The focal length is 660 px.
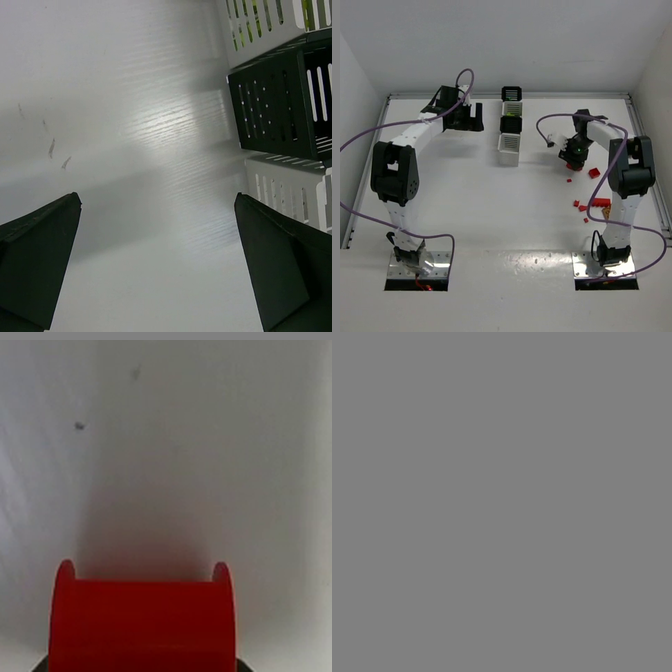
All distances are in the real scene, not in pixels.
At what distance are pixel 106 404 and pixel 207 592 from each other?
39mm

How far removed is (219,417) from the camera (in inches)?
4.86

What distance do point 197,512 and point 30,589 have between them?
0.041 m

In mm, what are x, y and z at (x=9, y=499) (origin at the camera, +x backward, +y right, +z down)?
(-131, -31, -1)

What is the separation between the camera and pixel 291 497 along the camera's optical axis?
0.132 meters

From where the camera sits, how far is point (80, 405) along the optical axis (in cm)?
12.2

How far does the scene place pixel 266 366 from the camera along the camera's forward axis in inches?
4.66

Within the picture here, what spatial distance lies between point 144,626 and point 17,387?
0.048m

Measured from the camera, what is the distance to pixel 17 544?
0.449 ft

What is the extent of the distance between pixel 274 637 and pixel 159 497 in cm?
4.6

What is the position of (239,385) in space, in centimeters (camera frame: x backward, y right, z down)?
(-12.0, 1.3, -2.1)

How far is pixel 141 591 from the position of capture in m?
0.120

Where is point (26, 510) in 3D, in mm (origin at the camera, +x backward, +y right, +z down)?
(-133, -28, 1)

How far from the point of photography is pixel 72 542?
137 millimetres

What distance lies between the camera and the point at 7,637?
0.150 meters

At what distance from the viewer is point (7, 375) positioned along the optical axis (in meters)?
0.119

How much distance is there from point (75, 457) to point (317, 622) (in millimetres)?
67
